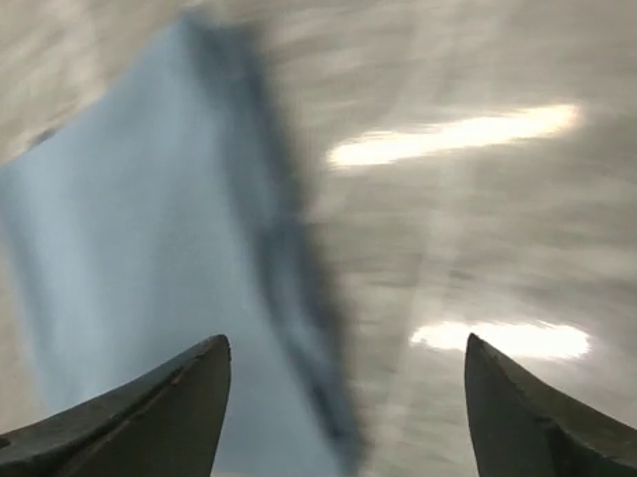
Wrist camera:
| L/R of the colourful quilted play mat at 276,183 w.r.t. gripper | not found |
